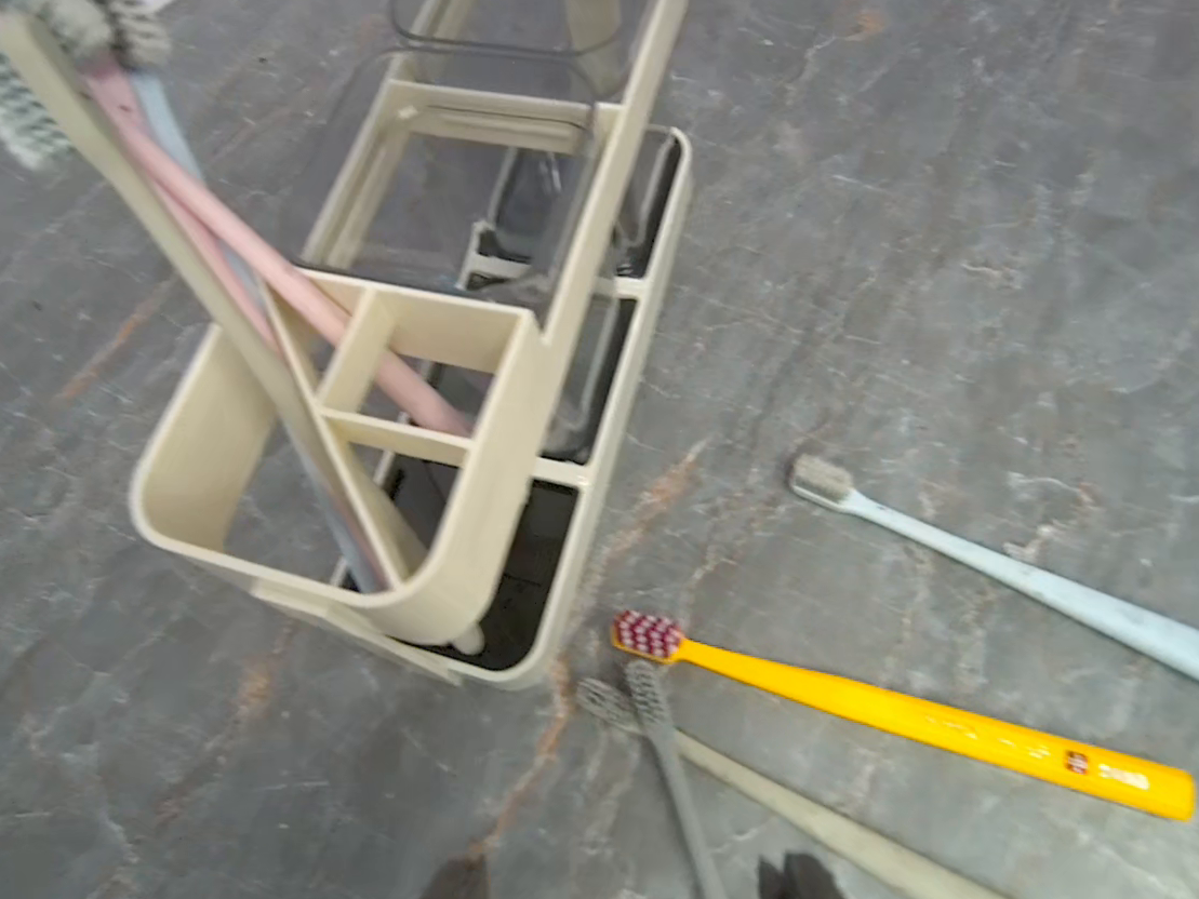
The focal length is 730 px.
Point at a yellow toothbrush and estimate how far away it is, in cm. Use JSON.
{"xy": [1075, 765], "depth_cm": 21.6}
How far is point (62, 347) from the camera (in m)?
0.335
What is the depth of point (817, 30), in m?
0.349
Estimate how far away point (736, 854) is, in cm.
22.7
